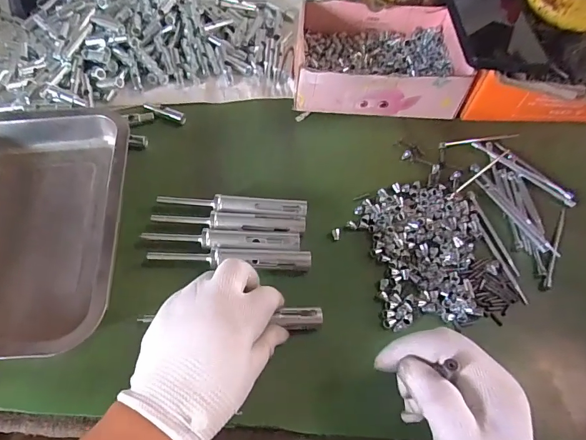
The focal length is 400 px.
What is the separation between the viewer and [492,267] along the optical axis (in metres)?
0.357

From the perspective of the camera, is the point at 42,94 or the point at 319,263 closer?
the point at 319,263

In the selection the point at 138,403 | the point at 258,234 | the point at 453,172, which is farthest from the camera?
the point at 453,172

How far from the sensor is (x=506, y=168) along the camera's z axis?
423mm

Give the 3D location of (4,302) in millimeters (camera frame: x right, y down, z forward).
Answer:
(-248, 70, 313)

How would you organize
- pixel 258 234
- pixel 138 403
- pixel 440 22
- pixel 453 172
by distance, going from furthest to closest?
pixel 440 22 > pixel 453 172 > pixel 258 234 > pixel 138 403

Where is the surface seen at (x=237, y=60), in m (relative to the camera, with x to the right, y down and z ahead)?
(-0.068, -0.190, 0.489)

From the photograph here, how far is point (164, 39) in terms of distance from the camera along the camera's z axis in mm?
487

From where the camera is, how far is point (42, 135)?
40.2 cm

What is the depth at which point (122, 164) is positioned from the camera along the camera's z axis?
36.8 cm

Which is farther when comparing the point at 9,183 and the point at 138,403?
the point at 9,183

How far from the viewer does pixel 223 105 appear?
46.2cm

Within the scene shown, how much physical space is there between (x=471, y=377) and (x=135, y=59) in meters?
0.465

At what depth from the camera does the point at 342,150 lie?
43.5 centimetres

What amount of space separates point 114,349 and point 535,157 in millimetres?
472

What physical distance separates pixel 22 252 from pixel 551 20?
605mm

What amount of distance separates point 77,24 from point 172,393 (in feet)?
1.513

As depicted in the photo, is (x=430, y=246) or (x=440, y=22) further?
(x=440, y=22)

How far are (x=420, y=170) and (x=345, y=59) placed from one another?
0.177 m

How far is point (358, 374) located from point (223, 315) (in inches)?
4.82

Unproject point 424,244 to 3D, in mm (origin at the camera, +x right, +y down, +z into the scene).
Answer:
(118, 23, 371)

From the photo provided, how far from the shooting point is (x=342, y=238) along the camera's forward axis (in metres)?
0.373

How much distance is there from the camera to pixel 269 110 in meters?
0.459
